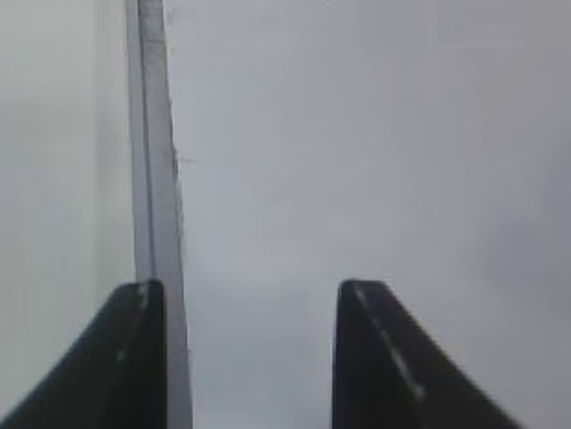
What's the distance from my viewpoint to the surface at (327, 336) (millimeters)? No need to be exact. Number only.
362
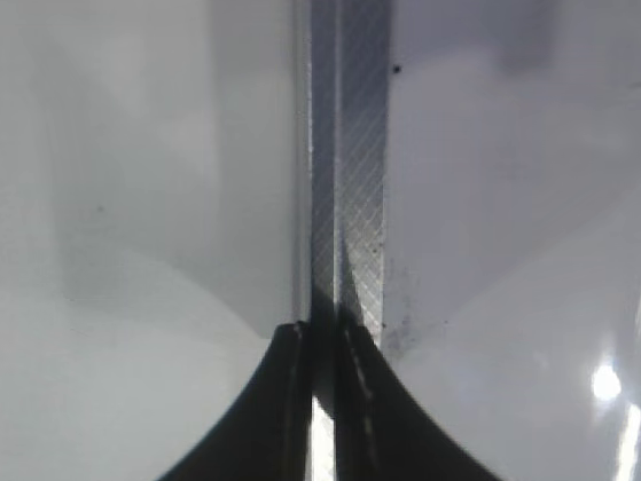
What's the distance from my viewpoint to the surface at (241, 462) (millimeters)? No need to be exact. Number only.
71
